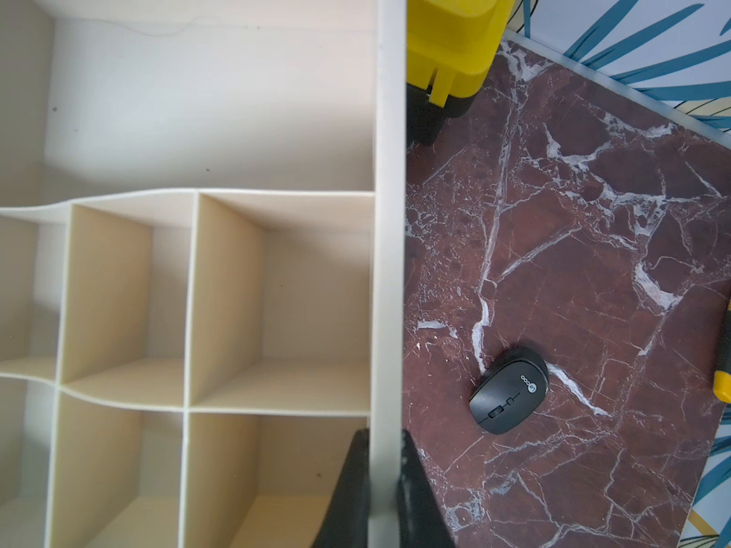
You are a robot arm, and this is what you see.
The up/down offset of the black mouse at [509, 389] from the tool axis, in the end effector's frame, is 0.171m down.
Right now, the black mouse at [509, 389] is 0.289m from the gripper tips.
